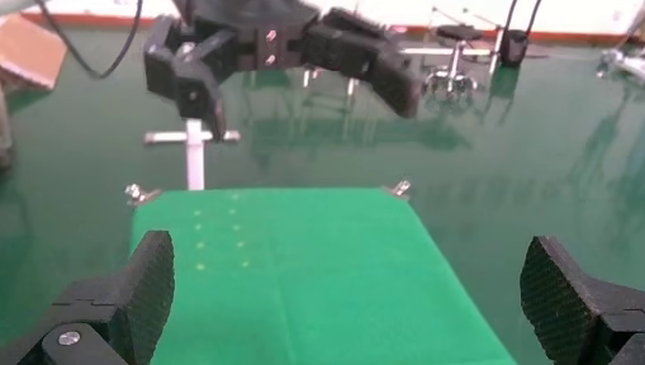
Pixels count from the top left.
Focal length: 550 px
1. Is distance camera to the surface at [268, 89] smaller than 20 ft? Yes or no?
yes
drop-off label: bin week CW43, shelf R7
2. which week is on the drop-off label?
CW43
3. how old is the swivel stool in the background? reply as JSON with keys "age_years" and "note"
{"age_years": null, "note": "can't tell the stool's age from a photo"}
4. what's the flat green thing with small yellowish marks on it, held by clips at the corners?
a green cloth
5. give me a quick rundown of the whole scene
A table covered by a green cloth sits in the middle, with metal clamps at its far corners and black gripper fingers at the left and right edges of the view. Another black robot gripper hangs over the far side. Behind it is a shiny green floor with a stool and some other gear near the far wall.
